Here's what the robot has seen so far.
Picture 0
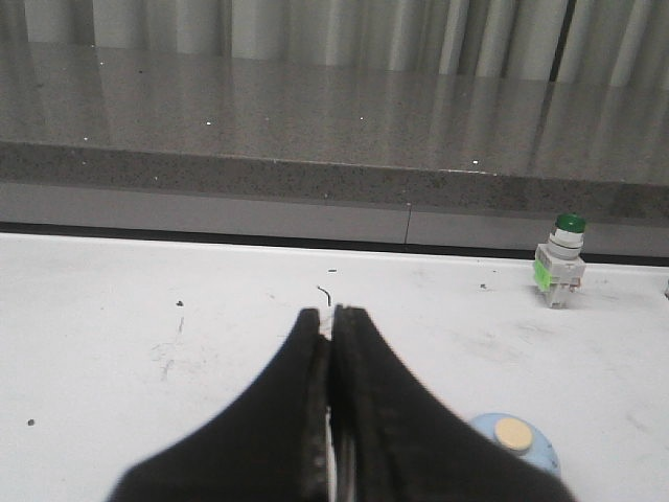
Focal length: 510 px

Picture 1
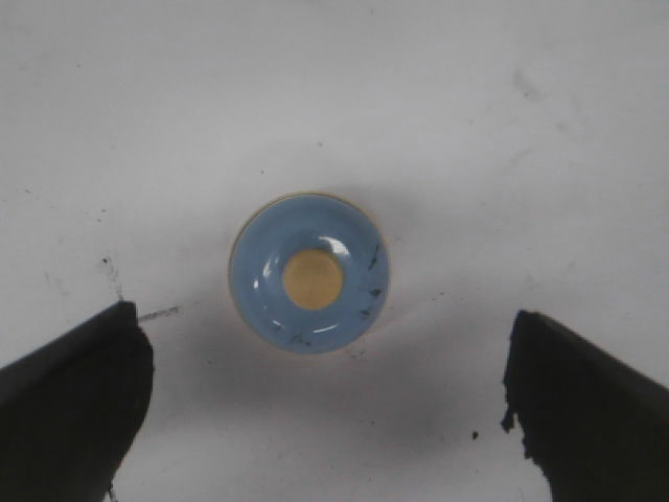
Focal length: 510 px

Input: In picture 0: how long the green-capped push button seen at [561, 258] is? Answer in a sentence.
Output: Taking its longest dimension, the green-capped push button seen at [561, 258] measures about 8.4 cm.
